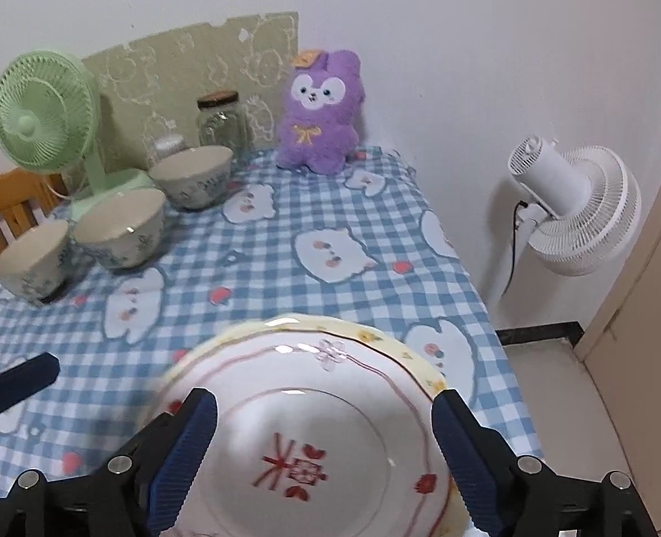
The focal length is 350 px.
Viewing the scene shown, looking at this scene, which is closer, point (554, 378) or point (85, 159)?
point (85, 159)

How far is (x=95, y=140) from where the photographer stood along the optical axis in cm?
46.9

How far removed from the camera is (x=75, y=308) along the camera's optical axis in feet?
1.070

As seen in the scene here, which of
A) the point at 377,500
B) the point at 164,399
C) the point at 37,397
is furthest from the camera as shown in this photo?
the point at 37,397

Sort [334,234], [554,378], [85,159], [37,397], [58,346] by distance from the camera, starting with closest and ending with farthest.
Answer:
1. [37,397]
2. [58,346]
3. [334,234]
4. [85,159]
5. [554,378]

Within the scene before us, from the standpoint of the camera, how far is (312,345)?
0.230m

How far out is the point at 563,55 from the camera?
0.518 metres

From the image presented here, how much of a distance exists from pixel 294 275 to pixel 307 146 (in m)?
0.266

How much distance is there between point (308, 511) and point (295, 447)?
0.043 metres

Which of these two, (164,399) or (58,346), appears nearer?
(164,399)

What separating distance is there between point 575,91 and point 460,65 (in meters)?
0.311

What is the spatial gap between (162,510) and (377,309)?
0.270 meters

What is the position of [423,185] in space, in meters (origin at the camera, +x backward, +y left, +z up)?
(-0.728, -0.203, 0.185)

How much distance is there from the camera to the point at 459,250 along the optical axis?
0.849m

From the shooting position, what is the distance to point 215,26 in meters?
0.481

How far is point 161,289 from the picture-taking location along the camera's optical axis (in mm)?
347

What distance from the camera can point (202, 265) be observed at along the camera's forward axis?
1.247 ft

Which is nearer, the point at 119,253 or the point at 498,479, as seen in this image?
the point at 498,479

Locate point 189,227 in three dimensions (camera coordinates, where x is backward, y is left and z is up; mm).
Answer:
(-445, 192, 59)

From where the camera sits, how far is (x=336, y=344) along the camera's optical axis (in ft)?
0.747

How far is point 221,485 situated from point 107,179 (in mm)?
633

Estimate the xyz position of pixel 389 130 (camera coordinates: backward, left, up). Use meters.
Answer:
(-0.644, -0.116, 0.276)

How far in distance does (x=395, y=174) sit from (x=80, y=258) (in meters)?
0.508
